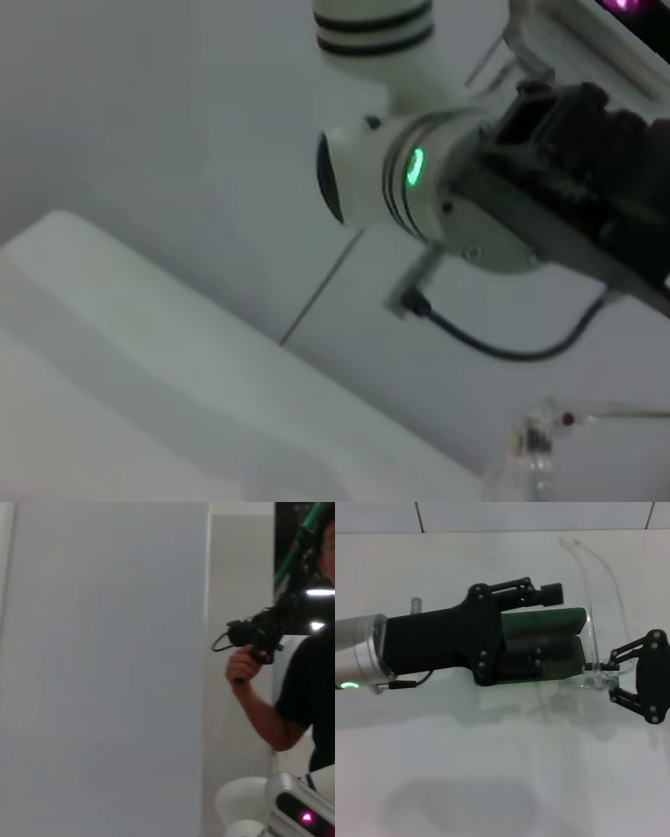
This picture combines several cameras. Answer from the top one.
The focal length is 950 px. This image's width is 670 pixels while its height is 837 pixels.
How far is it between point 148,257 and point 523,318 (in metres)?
0.311

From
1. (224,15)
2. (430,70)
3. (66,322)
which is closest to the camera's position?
(430,70)

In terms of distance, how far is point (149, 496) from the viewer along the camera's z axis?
461mm

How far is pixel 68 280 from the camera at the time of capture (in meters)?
0.624

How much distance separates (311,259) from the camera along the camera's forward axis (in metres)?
0.775

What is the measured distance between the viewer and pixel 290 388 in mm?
722

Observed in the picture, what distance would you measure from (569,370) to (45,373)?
461 millimetres

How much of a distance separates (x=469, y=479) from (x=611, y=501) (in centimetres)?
12.6

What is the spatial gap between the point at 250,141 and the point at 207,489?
32.5 cm

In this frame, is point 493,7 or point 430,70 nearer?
point 430,70

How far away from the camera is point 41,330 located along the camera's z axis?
53.8cm

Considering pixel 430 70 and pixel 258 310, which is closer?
pixel 430 70

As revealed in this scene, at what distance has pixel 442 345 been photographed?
0.795 meters

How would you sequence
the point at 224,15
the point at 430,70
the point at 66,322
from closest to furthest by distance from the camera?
the point at 430,70
the point at 66,322
the point at 224,15

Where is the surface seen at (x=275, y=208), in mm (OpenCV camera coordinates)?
(-48, -34, 764)

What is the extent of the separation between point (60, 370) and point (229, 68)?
0.311 meters

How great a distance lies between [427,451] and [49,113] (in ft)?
1.352

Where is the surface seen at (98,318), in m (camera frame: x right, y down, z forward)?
(-0.150, 0.043, 0.603)

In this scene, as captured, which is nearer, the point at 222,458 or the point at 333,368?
the point at 222,458

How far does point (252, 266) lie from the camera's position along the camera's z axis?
77.7 cm

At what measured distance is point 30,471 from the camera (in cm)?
41.8

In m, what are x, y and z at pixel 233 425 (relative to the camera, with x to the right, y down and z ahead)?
(-0.063, 0.109, 0.596)

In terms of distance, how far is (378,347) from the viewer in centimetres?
79.5
